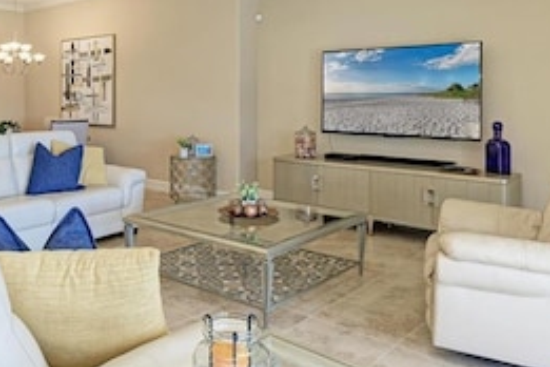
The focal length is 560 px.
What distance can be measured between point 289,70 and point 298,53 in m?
0.20

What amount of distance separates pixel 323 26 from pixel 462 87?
150 centimetres

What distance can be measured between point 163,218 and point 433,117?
2674 millimetres

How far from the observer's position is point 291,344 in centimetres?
169

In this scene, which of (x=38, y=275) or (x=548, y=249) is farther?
(x=548, y=249)

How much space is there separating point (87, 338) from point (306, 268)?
8.73 feet

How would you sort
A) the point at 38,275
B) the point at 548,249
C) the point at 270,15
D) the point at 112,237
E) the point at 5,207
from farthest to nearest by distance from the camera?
the point at 270,15 > the point at 112,237 > the point at 5,207 > the point at 548,249 > the point at 38,275

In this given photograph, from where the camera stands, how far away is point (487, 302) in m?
2.83

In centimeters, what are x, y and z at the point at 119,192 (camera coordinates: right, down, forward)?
(-132, 7, 456)

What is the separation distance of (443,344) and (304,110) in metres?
3.40

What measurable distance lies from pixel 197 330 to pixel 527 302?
1713 mm

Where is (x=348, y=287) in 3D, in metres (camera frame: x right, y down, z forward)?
(0.42, 0.63, 3.86)

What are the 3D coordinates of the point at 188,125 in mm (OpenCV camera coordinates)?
(-1050, -705, 6490)

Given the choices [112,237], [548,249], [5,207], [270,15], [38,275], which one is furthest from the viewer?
[270,15]

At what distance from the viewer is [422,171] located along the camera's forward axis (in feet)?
16.0

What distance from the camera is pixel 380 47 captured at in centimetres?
536

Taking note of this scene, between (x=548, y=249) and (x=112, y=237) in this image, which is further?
(x=112, y=237)

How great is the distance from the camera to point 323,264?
4.21 metres

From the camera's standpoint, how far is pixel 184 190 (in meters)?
6.03

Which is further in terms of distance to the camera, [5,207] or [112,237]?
[112,237]

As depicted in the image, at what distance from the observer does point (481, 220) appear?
3569mm

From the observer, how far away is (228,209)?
391 cm

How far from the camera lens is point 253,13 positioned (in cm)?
606
